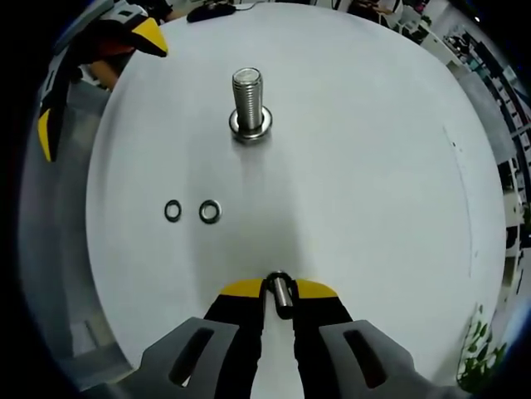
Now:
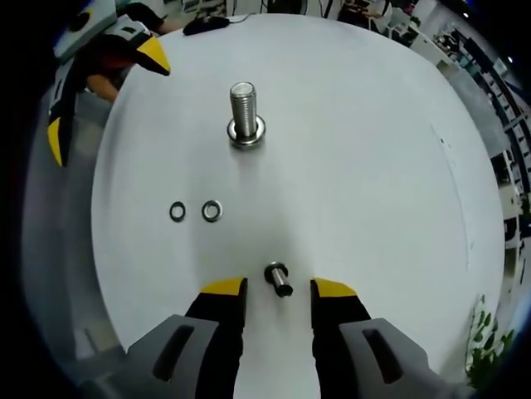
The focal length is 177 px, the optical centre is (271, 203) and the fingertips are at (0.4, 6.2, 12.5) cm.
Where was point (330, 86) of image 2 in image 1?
[341, 79]
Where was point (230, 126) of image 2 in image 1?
[232, 118]
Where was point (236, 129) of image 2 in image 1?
[238, 121]
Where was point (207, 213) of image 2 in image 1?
[205, 213]
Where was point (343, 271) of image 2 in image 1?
[344, 275]
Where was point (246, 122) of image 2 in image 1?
[251, 113]
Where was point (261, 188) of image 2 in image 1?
[266, 187]
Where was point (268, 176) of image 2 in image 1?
[273, 173]
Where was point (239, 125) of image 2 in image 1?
[242, 116]
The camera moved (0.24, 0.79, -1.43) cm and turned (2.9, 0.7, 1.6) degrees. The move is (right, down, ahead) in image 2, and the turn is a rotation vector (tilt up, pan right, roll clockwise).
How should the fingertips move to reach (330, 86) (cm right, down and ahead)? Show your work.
Match in image 1: (341, 79)
Lens distortion: too large to triangulate
Depth by eye ≈ 19.3 cm
Right of the camera ≈ 8.0 cm
Down from the camera ≈ -15.9 cm
Offset = (right, down, depth) - fingertips = (8.0, -15.9, 19.3) - (0.4, 6.2, 12.5) = (7.6, -22.1, 6.8) cm
If I closed now, would that point be between the fingertips? no
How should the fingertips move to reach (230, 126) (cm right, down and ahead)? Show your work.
Match in image 1: (232, 118)
Lens distortion: small
With the camera's turn undone = (232, 118) rotated by (-2.9, -0.7, -1.6) degrees = (228, 130)
Parallax in y = 130 - 126 = 4 px, too small to triangulate
Depth by eye ≈ 15.1 cm
Right of the camera ≈ -3.9 cm
Down from the camera ≈ -7.2 cm
Offset = (right, down, depth) - fingertips = (-3.9, -7.2, 15.1) - (0.4, 6.2, 12.5) = (-4.3, -13.4, 2.6) cm
If I closed now, would that point be between the fingertips? no
